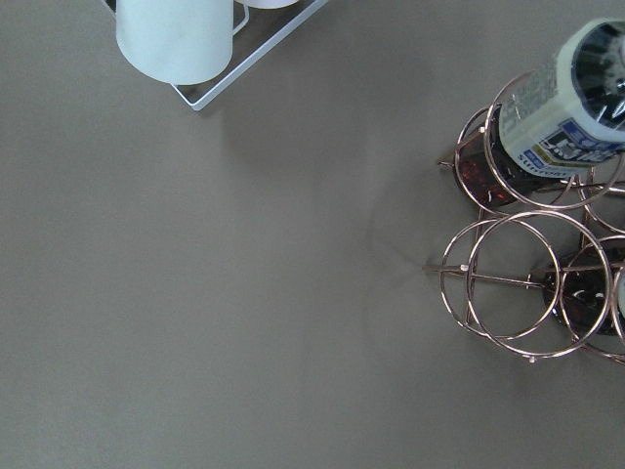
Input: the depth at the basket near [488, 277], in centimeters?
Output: Approx. 37.8 centimeters.
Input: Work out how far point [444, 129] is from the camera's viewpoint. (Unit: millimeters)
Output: Approx. 385 millimeters.
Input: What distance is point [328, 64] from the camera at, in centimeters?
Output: Approx. 38.7 centimeters.
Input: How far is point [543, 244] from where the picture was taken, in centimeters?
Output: Approx. 38.2 centimeters.
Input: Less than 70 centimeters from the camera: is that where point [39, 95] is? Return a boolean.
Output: True
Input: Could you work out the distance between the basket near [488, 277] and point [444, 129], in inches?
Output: Approx. 5.1 inches.
